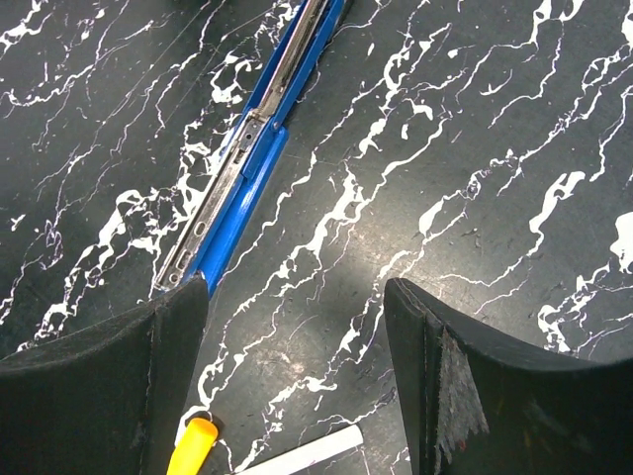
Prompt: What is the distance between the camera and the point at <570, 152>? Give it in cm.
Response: 26.3

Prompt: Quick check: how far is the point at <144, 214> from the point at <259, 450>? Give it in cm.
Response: 19.2

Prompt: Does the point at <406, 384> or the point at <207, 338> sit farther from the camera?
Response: point at <207, 338>

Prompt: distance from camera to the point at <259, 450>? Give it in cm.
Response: 26.8

